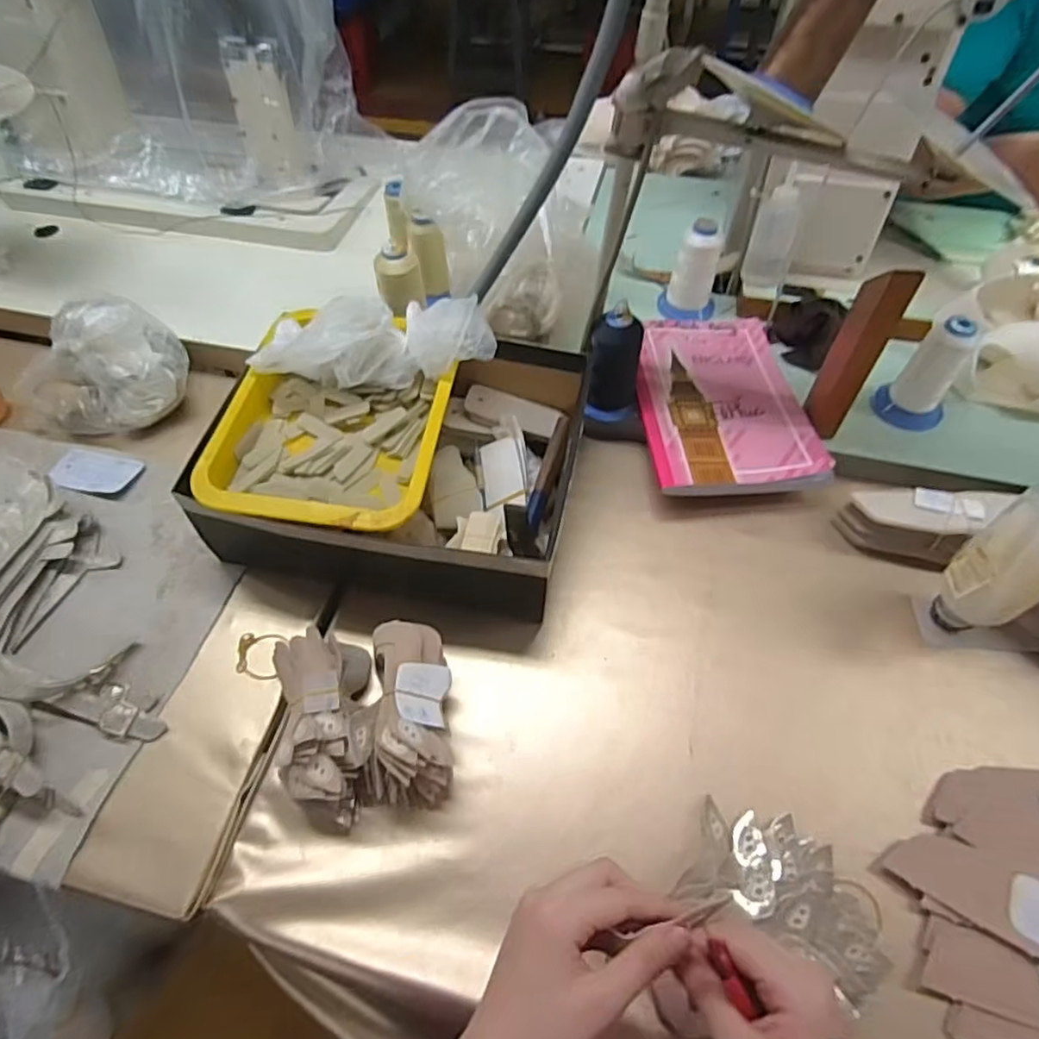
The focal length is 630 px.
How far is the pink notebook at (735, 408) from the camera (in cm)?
69.1
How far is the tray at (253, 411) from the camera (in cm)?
59.5
